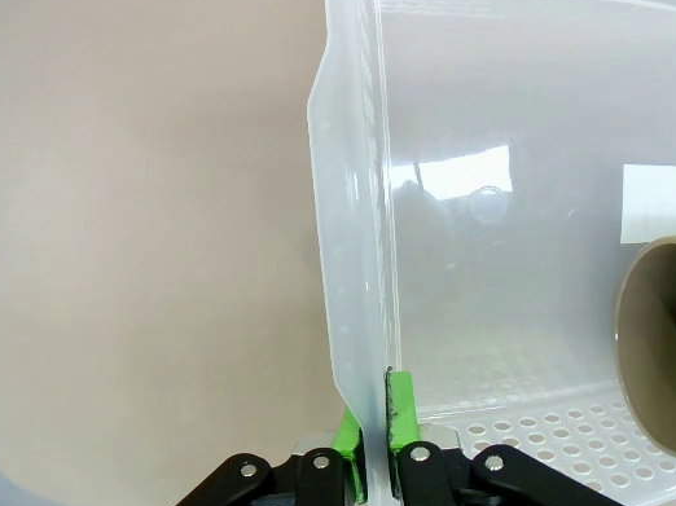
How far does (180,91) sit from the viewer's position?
0.23 meters

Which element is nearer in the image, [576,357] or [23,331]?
[576,357]

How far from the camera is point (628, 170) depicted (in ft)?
0.64

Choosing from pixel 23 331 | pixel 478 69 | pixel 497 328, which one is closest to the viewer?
pixel 478 69

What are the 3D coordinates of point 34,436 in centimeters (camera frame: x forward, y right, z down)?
(32.3, -26.3, 15.6)

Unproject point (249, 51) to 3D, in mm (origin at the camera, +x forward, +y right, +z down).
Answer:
(214, -44, -99)

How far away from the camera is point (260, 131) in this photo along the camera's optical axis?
223mm

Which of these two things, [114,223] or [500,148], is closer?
[500,148]

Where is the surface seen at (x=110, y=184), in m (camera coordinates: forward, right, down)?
(0.246, -0.130, -0.039)

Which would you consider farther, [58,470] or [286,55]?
[58,470]

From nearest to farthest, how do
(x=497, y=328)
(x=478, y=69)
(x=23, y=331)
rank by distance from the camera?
(x=478, y=69) < (x=497, y=328) < (x=23, y=331)

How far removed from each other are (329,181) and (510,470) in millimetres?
76

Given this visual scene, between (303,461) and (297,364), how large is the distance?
156mm

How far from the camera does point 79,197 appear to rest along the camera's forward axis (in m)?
0.25

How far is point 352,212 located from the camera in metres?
0.11

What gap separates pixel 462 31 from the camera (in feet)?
0.62

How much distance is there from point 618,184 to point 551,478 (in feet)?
0.55

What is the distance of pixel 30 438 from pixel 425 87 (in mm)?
407

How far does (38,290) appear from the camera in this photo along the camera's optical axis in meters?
0.28

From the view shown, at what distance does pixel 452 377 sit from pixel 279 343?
0.310ft

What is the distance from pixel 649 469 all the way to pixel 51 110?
373 millimetres

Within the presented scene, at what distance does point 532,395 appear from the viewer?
22.9cm

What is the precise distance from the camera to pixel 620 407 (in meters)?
0.20
